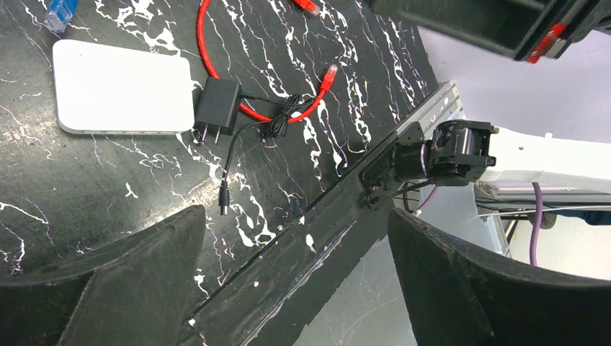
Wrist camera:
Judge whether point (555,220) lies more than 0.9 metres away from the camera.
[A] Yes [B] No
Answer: A
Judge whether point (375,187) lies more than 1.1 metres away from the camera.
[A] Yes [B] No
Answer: B
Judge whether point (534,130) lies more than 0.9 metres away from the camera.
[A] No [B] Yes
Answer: A
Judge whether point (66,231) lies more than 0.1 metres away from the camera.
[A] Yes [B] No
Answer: A
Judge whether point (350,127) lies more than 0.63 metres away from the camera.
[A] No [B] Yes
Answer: A
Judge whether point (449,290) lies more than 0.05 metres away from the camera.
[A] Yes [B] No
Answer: A
